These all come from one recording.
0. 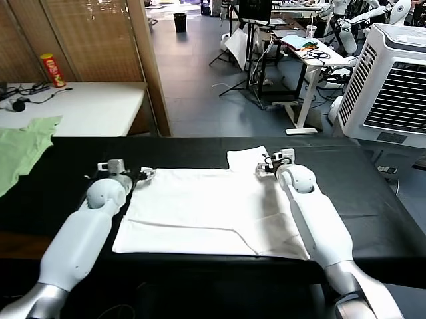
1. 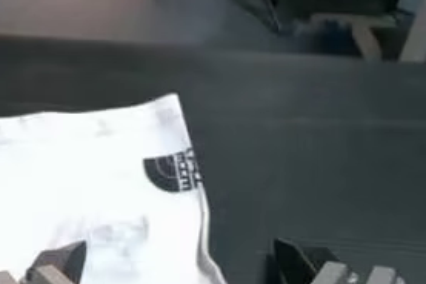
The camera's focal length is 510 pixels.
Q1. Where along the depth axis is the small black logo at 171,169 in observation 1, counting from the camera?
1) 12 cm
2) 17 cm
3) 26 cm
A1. 3

